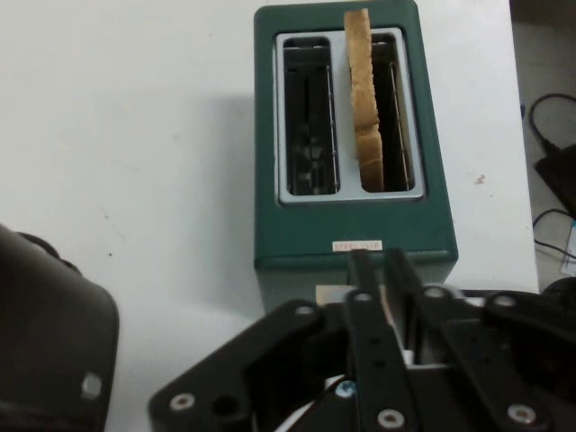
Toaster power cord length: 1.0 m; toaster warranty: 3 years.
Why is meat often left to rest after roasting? Resting lets the juices settle back through the meat so that fewer run out when it is cut.
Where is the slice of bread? The slice of bread is sticking up out of the right-hand slot of the toaster.
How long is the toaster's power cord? The toaster's power cord is 1.0 m long.
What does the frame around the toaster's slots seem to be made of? The frame around the slots seems to be made of silvery metal.
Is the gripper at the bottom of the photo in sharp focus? No, the gripper looks somewhat blurry, especially toward its tips.
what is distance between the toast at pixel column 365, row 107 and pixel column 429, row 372 about 24 cm
